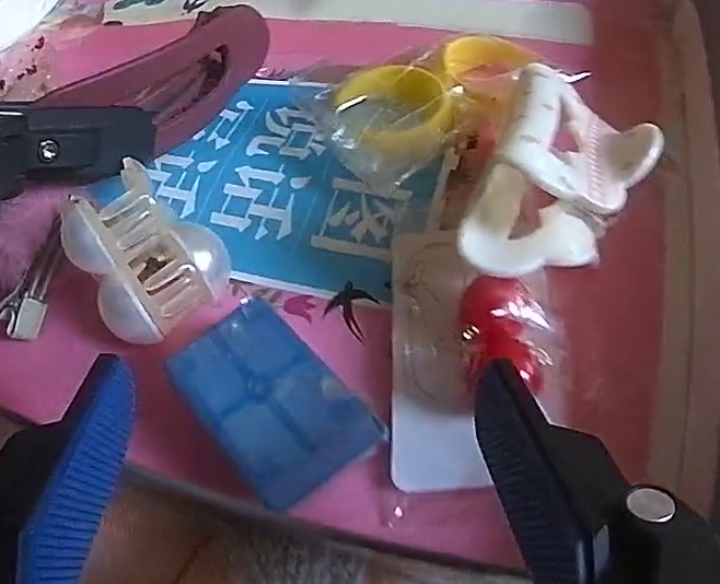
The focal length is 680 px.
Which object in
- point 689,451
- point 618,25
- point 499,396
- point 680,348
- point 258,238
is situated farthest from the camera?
point 618,25

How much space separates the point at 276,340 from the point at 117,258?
4.5cm

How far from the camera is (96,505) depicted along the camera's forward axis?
0.315 feet

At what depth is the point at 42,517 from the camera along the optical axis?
75 mm

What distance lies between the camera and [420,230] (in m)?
0.19

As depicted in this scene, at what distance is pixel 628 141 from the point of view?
0.513 feet

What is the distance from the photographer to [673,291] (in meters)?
0.17

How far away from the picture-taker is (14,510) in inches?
2.94

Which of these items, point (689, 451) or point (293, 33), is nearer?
point (689, 451)

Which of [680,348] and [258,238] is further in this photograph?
[258,238]

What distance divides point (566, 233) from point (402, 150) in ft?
0.19

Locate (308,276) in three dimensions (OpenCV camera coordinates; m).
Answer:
(-0.014, -0.004, 0.183)

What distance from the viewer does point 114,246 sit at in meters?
0.15

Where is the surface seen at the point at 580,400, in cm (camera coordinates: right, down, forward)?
(5.3, 2.7, 15.6)

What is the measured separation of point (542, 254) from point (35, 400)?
0.14 meters

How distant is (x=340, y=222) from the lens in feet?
0.63

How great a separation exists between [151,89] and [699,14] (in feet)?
0.60

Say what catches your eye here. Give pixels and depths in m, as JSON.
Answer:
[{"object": "blue case", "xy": [273, 407], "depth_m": 0.138}]
